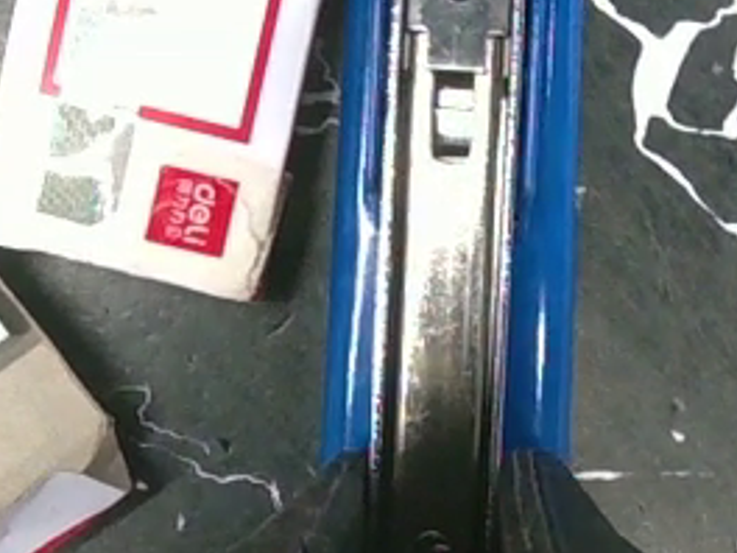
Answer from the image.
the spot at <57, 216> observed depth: 14 cm.
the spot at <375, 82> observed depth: 14 cm.
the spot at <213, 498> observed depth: 16 cm.
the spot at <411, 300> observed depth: 13 cm.
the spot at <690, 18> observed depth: 16 cm.
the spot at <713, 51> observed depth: 16 cm.
